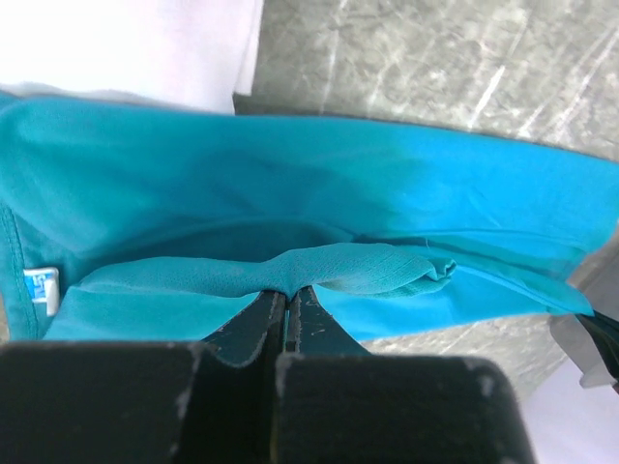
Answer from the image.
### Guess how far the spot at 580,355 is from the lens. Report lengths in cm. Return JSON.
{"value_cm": 51.4}

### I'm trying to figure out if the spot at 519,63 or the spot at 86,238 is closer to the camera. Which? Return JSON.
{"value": "spot at 86,238"}

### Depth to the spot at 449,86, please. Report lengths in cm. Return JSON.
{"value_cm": 24.5}

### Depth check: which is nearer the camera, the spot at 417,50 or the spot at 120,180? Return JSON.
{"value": "spot at 120,180"}

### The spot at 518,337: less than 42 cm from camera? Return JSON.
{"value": false}

